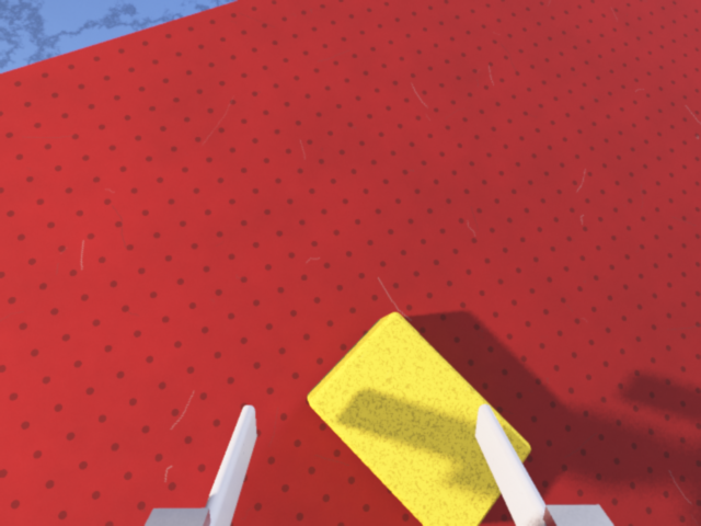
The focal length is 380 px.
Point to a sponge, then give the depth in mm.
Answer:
(413, 424), 188 mm

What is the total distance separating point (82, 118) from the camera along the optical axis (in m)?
0.236

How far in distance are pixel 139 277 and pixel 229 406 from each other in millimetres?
88

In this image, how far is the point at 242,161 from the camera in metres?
0.245

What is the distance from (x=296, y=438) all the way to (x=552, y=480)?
0.151m

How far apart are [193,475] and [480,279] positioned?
199mm

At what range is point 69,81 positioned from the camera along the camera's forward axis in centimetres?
24.1

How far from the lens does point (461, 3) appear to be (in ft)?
1.004

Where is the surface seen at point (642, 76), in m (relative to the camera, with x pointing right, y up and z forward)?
(0.240, 0.154, 0.316)

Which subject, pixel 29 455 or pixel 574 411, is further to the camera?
pixel 574 411

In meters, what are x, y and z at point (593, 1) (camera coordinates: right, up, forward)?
(0.208, 0.224, 0.329)

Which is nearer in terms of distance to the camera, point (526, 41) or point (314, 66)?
point (314, 66)

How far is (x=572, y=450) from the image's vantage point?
0.230 m

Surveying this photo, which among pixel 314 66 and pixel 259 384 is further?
pixel 314 66

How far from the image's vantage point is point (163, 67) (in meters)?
0.253

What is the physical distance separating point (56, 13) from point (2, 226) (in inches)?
46.86

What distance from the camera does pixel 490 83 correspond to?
29.0cm

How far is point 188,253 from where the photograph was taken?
225 mm
